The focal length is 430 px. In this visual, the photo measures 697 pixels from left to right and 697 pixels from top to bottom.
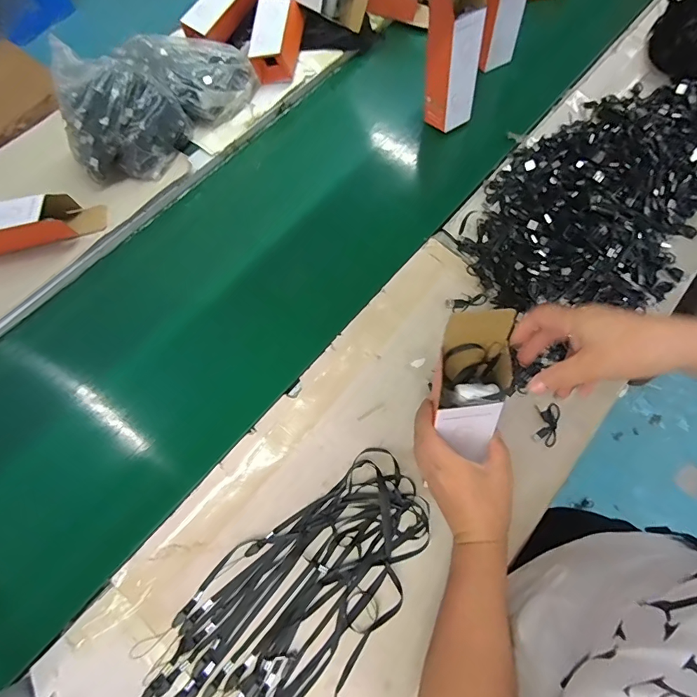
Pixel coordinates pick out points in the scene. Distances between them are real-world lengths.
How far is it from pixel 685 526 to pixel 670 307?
0.898m

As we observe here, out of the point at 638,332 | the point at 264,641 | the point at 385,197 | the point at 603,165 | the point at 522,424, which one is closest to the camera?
the point at 638,332

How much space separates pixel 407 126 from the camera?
40.70 inches

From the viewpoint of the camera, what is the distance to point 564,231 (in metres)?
0.646

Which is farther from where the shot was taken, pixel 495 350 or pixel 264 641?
pixel 264 641

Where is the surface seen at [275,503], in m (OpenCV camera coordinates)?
(-0.092, 0.194, 0.542)

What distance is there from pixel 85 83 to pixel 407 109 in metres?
0.655

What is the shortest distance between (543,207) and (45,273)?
80.4 cm

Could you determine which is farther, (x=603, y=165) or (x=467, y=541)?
(x=603, y=165)

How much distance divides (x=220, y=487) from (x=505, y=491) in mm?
343

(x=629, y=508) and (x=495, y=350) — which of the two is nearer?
(x=495, y=350)

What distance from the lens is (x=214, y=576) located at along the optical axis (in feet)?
1.678

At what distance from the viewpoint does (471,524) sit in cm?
40.4

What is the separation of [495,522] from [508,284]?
0.361m

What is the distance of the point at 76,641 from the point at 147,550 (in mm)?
111

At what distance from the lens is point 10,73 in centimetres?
147.0

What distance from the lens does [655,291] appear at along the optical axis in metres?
0.628

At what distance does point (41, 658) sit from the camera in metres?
0.480

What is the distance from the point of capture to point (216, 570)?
515 millimetres

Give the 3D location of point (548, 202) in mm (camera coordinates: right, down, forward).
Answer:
(308, -225, 666)

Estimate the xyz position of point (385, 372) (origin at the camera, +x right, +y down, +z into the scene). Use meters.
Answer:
(0.052, 0.034, 0.612)

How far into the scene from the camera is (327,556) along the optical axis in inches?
20.26

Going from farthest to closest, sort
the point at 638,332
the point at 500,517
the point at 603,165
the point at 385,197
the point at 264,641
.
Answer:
the point at 385,197 > the point at 603,165 > the point at 264,641 > the point at 500,517 > the point at 638,332
